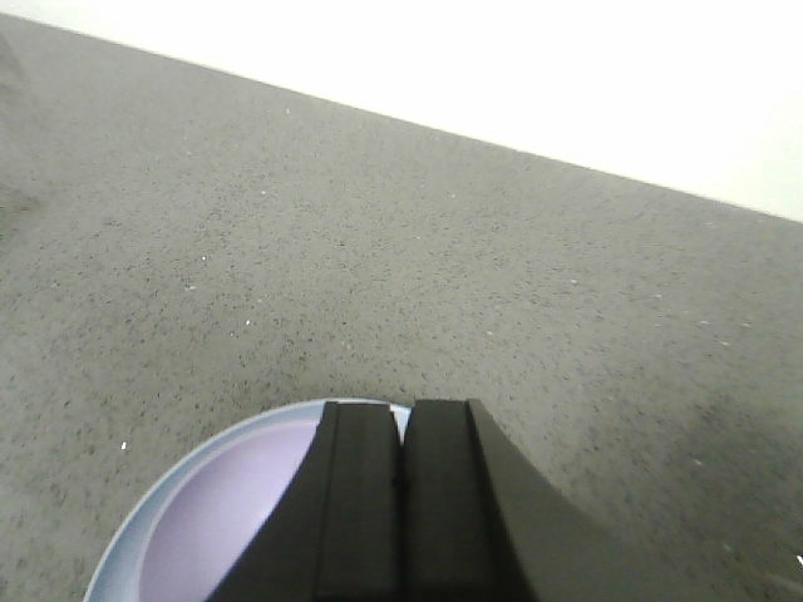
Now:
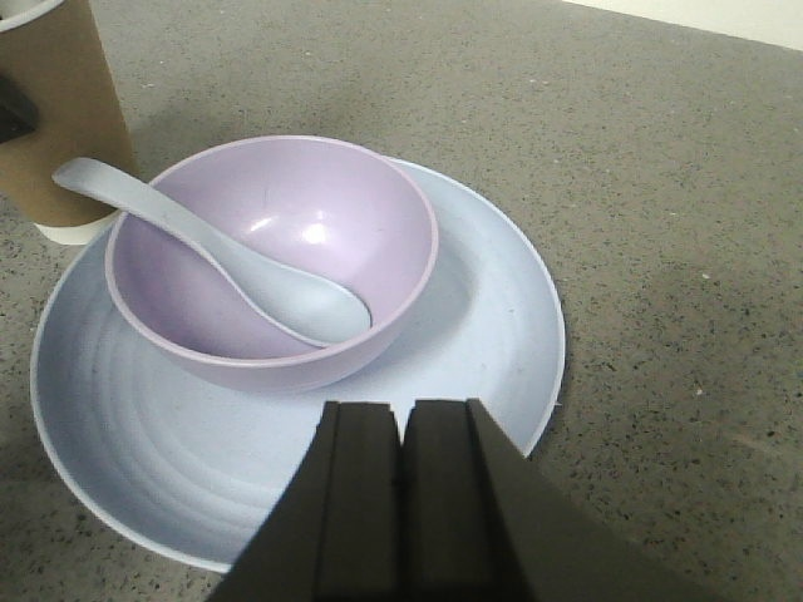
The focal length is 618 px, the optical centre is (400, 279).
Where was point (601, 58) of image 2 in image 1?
[627, 252]
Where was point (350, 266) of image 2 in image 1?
hidden
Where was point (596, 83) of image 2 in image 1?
[620, 286]
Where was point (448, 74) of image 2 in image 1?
[473, 274]
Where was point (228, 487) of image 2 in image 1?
out of view
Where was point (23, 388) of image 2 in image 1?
out of view
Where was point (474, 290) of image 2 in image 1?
hidden
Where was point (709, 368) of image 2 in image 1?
out of view
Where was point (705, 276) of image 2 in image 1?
[724, 550]
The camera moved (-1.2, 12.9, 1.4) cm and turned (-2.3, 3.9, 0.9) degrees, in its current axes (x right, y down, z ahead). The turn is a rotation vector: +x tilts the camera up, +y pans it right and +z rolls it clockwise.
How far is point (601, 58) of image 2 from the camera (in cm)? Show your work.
In image 1: (627, 252)
Lens distortion: small
Corrected for the turn = (627, 252) rotated by (2.3, -3.9, -0.9) degrees = (580, 225)
Disparity in y = 225 - 58 = 167 px
Pixels from centre = 225 - 279 = -54 px
Depth = (focal length * move down - pixels from centre * move ahead) / disparity = (618 * 12.9 - (-54) * 1.4) / 167 = (7972.2 - (-75.6)) / 167 = 8047.8 / 167 = 48.2 cm
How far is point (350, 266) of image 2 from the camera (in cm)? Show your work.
In image 1: hidden, so can't triangulate
Depth by eye: about 30.7 cm
